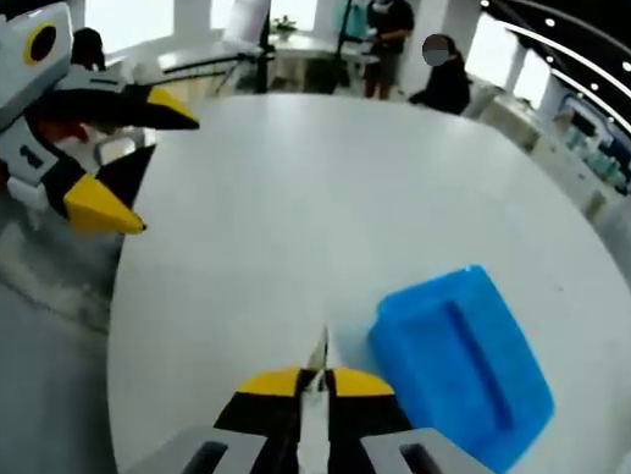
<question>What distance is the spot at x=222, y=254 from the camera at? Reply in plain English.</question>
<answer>Estimated at 247 mm.</answer>
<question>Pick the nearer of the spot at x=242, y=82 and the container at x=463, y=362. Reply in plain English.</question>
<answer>I'd say the container at x=463, y=362.</answer>
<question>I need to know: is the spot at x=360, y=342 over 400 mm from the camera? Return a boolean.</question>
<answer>False</answer>
